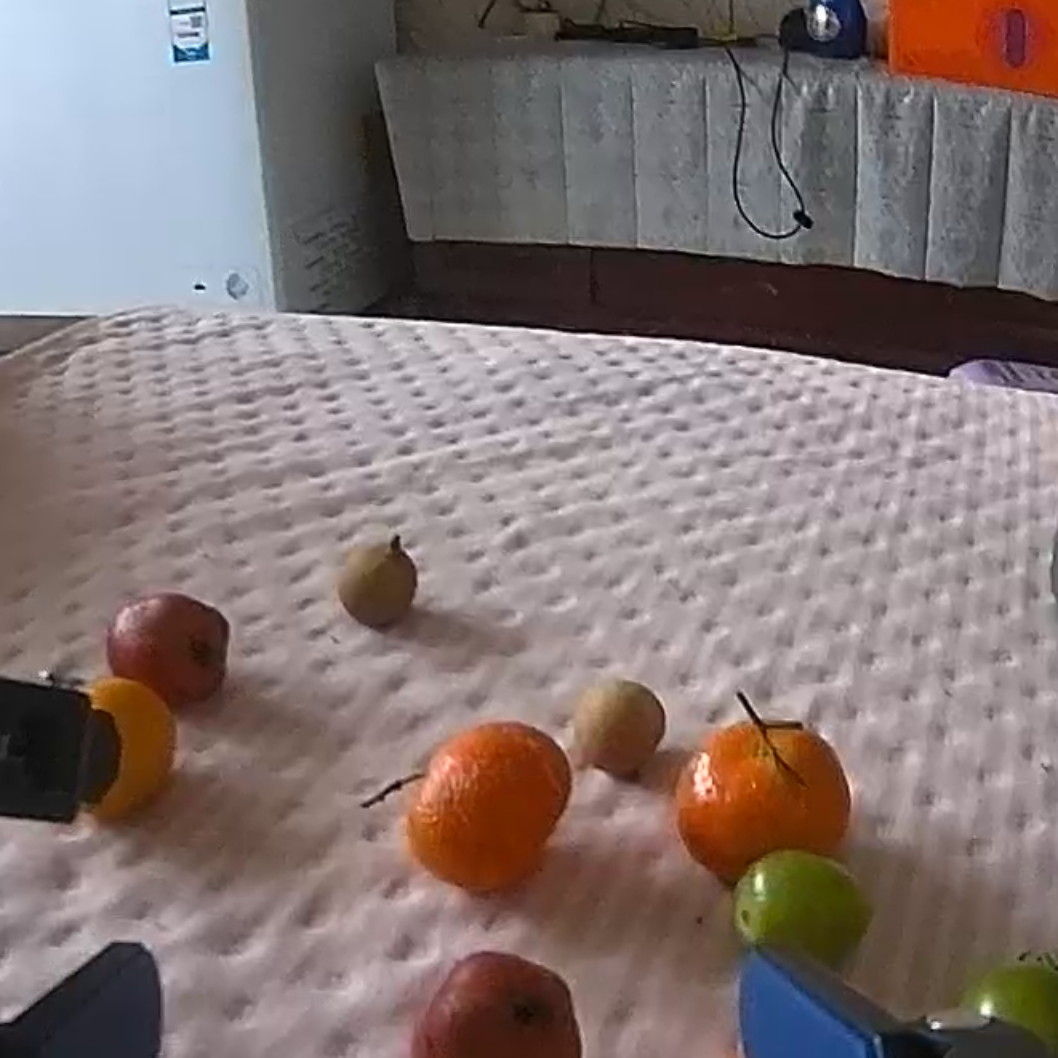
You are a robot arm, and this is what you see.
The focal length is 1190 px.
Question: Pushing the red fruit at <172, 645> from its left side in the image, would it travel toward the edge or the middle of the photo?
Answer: The middle.

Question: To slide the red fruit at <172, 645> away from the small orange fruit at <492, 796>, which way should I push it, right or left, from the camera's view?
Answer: Left.

